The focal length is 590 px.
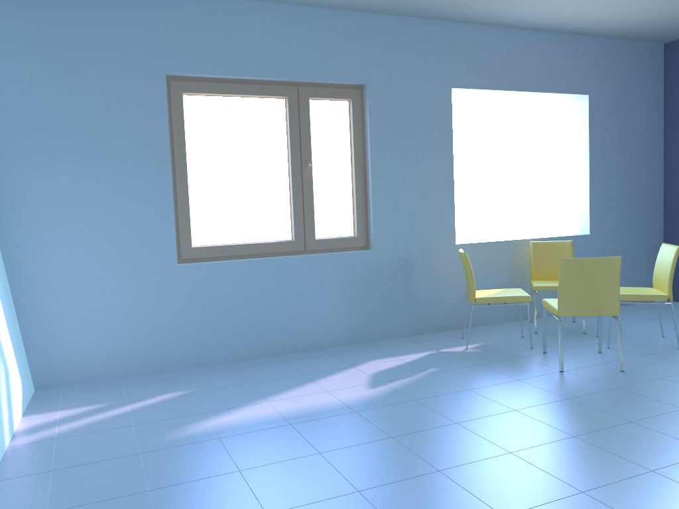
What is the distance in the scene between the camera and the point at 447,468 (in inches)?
92.0

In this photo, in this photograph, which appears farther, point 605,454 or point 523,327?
point 523,327

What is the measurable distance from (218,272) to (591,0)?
3.37 metres

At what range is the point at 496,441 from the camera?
102 inches

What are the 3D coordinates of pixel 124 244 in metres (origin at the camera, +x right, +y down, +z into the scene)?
(-1.39, -0.07, 3.81)

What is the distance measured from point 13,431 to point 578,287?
10.5 feet

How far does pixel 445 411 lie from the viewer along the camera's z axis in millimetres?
2976

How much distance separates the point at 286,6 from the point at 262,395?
8.79 feet

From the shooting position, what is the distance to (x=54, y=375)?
12.1ft

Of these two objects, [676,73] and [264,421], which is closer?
[264,421]

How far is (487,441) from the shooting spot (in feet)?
8.51

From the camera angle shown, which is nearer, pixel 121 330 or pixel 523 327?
pixel 121 330

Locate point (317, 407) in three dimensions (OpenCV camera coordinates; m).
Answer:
(-0.11, 0.81, 3.11)

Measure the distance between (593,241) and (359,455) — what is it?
3851 mm

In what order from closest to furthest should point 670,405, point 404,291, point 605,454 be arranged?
point 605,454
point 670,405
point 404,291

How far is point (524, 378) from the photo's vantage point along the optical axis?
3.49 metres

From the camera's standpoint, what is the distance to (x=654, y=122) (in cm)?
568

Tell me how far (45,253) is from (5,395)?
1096 mm

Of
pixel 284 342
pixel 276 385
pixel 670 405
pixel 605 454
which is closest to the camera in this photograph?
pixel 605 454

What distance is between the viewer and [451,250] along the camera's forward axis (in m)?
4.83

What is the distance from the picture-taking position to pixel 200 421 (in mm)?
2989

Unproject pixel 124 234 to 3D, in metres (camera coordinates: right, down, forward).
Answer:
(-1.39, -0.13, 3.81)

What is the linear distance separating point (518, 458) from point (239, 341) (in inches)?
89.7
